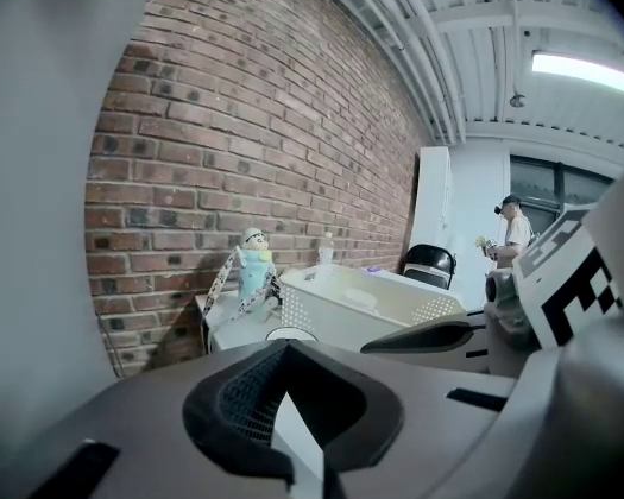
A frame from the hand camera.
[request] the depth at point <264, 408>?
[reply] about 7.4 cm
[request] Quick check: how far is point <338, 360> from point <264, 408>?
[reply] about 4.8 cm
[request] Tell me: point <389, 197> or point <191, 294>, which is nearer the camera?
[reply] point <191, 294>
